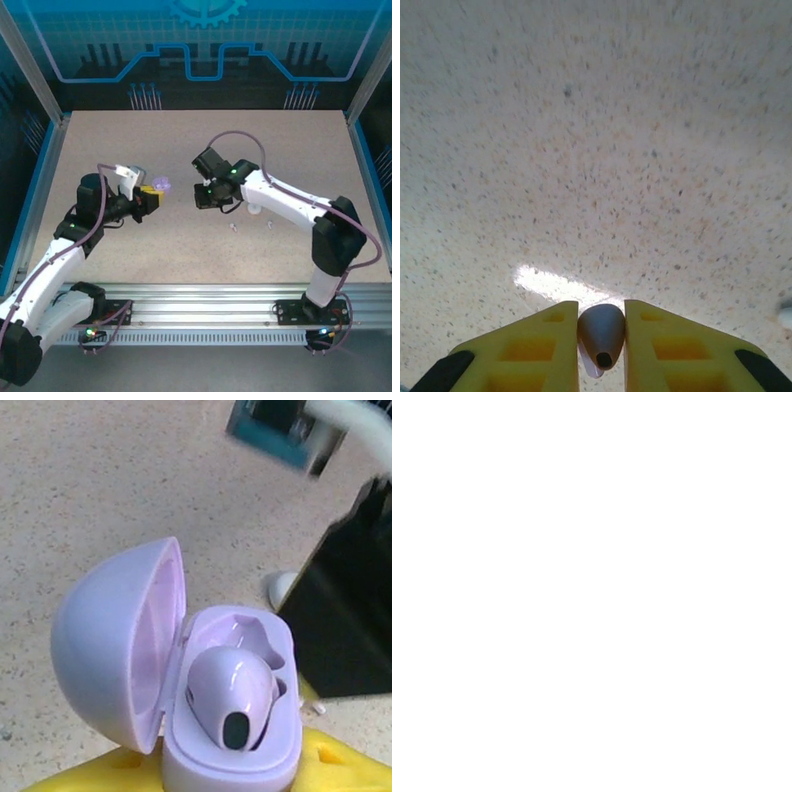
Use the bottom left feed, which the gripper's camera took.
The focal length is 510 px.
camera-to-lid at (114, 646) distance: 6.6 cm
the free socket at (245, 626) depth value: 9.6 cm
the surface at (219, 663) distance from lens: 7.1 cm
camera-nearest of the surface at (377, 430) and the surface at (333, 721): The surface at (377, 430)
